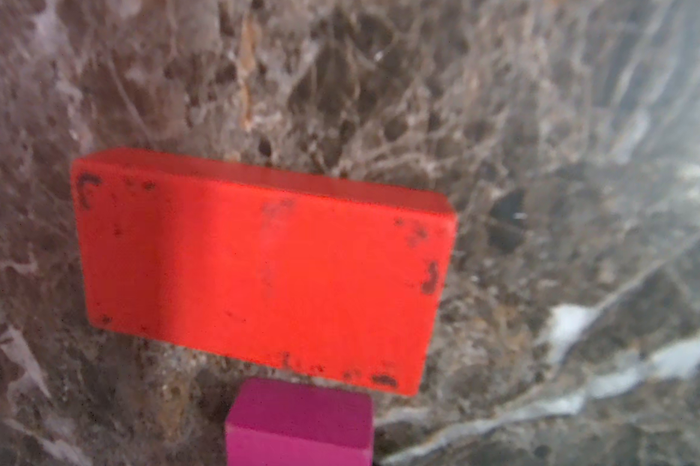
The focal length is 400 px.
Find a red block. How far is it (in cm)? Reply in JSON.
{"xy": [262, 265], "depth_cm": 6.5}
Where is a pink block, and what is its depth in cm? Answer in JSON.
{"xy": [298, 432], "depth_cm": 7.7}
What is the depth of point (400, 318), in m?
0.063
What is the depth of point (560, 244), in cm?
6.8
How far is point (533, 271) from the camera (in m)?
0.070
